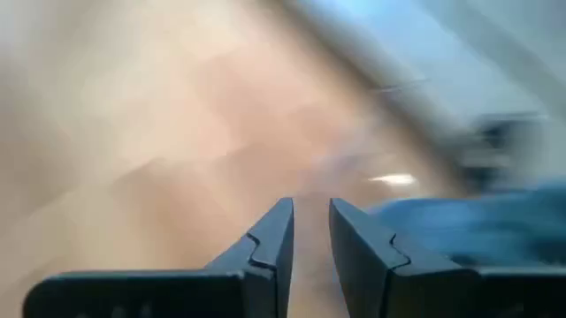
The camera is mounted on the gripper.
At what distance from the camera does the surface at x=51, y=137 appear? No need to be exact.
About 29 cm
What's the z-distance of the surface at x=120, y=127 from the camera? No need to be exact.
About 30 cm
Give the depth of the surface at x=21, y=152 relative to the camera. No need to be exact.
About 28 cm
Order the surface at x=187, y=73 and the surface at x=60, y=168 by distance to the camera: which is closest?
The surface at x=60, y=168
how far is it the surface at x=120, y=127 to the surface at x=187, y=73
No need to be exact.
About 9 cm
